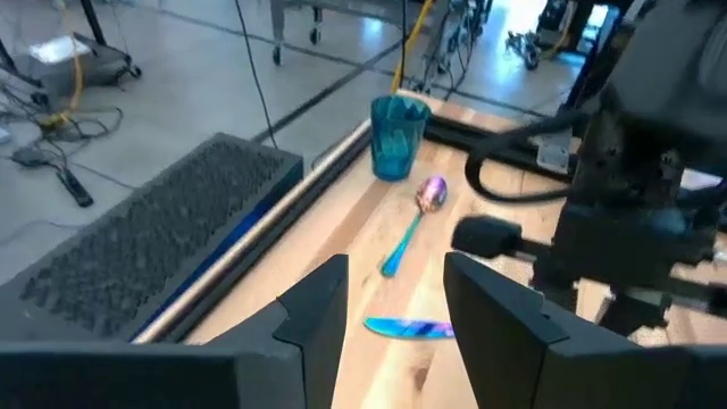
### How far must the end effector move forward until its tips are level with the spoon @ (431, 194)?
roughly 41.7cm

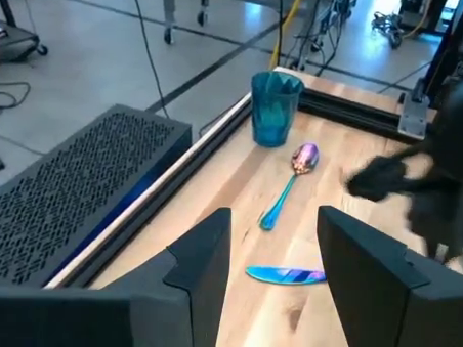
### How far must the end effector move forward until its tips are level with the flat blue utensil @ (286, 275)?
roughly 24.1cm

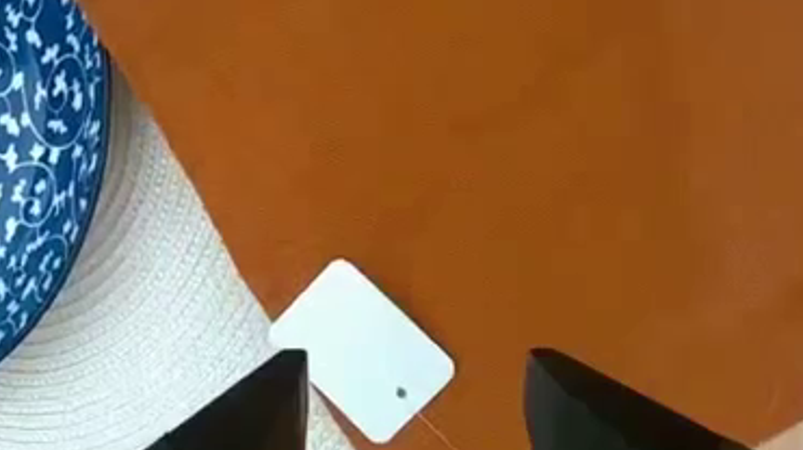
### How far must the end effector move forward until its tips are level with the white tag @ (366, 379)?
roughly 9.4cm

